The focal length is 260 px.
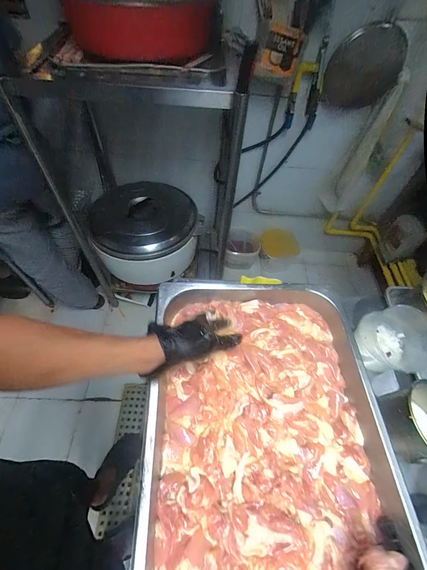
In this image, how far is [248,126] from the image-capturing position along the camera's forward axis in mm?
1131

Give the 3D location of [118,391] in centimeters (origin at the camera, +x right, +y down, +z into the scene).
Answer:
(-44.6, 49.8, 122.5)

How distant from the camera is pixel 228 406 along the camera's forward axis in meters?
0.392

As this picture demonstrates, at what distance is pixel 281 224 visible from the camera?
155.0 cm

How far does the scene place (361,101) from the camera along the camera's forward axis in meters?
0.971

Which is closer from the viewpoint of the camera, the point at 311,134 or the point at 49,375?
the point at 49,375

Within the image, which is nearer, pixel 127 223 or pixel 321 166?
pixel 127 223

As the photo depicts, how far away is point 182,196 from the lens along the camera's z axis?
115.4 centimetres

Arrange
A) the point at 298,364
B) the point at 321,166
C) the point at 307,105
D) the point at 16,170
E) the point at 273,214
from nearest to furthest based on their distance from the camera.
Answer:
1. the point at 298,364
2. the point at 16,170
3. the point at 307,105
4. the point at 321,166
5. the point at 273,214

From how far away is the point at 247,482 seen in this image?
1.118ft

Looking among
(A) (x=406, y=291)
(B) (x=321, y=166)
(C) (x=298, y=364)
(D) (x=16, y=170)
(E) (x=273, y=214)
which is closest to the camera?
(C) (x=298, y=364)

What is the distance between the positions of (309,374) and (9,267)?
113.1 centimetres

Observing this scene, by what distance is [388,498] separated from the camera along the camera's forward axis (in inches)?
13.37

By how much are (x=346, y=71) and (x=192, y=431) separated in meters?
1.189

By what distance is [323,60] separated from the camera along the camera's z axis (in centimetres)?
87.6

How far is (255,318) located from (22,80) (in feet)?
2.683

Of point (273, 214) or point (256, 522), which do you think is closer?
point (256, 522)

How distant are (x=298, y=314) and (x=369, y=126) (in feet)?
3.263

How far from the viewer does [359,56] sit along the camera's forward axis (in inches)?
33.75

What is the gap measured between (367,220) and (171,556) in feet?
5.290

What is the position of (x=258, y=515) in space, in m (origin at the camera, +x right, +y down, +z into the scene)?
(0.055, 0.282, 0.320)

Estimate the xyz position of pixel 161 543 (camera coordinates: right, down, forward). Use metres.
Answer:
(-0.061, 0.300, 0.303)

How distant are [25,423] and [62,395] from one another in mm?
163
